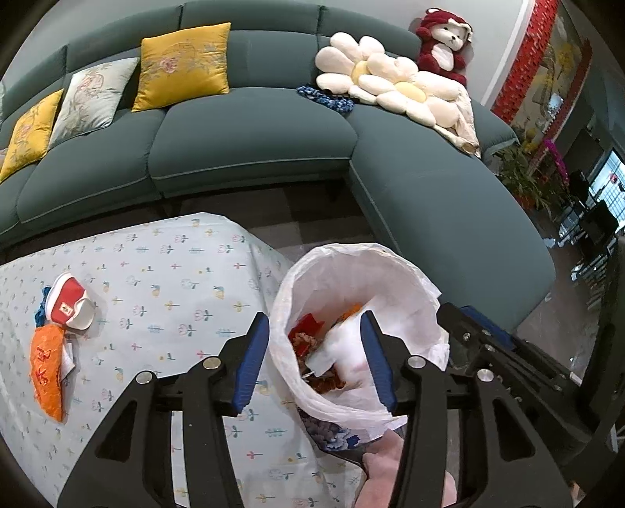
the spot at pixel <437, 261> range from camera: 20.5 inches.
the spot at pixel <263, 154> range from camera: 27.3 inches.
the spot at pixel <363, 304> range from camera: 17.9 inches.
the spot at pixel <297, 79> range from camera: 37.5 inches.
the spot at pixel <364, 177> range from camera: 28.8 inches.
